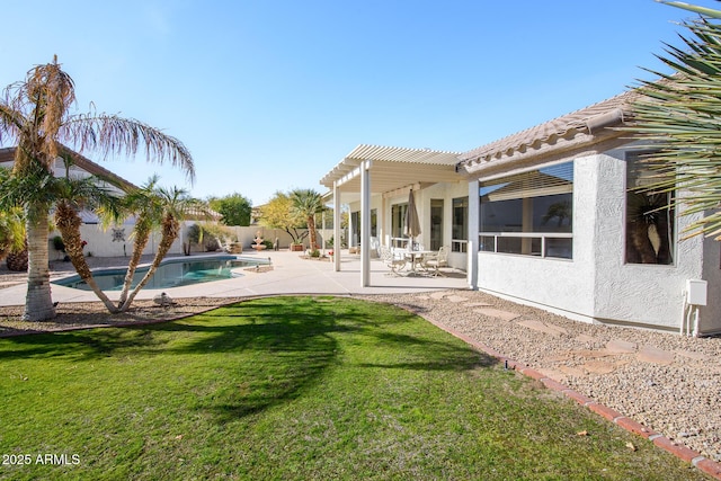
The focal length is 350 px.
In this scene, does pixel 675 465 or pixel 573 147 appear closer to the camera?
pixel 675 465

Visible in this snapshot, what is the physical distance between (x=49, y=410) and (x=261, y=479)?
3.03 m

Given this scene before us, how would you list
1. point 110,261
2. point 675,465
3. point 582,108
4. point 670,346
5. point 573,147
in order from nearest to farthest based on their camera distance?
point 675,465
point 670,346
point 573,147
point 582,108
point 110,261

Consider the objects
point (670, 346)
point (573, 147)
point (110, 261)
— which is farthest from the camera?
point (110, 261)

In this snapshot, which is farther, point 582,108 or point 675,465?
point 582,108

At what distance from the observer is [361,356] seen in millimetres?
5840

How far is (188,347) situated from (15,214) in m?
7.15

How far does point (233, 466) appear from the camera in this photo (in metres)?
3.15

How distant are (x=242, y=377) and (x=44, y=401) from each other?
7.62 feet

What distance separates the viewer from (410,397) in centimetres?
446

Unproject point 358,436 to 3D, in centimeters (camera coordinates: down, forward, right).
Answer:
(203, 362, -2)

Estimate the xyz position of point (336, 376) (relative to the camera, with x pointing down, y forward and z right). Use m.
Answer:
(1.97, 5.04, -0.35)

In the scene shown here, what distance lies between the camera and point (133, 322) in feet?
26.3

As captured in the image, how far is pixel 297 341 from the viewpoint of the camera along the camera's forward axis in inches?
260

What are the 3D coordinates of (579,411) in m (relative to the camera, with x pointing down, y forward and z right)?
(2.03, 4.15, 2.60)

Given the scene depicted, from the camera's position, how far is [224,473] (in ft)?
10.0

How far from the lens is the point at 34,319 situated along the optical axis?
8.07m

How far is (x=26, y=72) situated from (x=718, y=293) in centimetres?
1493

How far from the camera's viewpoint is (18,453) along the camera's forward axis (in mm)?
3355

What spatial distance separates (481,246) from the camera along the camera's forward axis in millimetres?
11586

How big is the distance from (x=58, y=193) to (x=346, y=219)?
34922mm

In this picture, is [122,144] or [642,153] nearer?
[642,153]

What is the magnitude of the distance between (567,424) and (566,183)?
20.6ft
